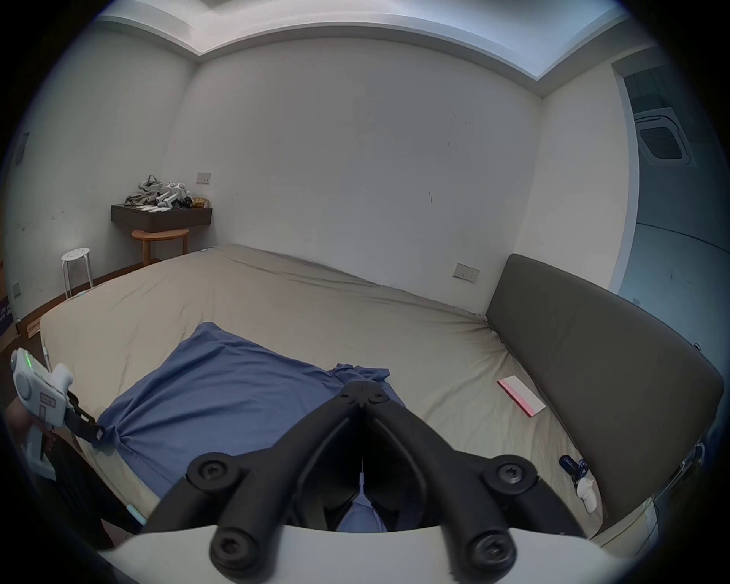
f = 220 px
whats closer to the camera the beige sheet near (300, 300) or the point at (342, 333)
Reply in plain English.

The point at (342, 333) is closer.

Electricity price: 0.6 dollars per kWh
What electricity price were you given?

The electricity price is 0.6 dollars per kWh.

What is the depth value of the point at (232, 162) in centimeters? Reply in plain English.

Its depth is about 127.3 cm.

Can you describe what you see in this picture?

A wide-angle view of a bedroom shows a bed with a beige sheet and a dark headboard, a blue cloth being held by a gripper on the left, and a cluttered shelf in the far corner.

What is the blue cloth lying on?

The blue cloth is lying on the bed.

Based on this photo, what's the distance between the point at (313, 201) and the beige sheet near (300, 300) in centimeters? Reply in plain English.

Around 75.3 cm, point to point.

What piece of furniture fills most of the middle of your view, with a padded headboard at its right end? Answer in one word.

Bed

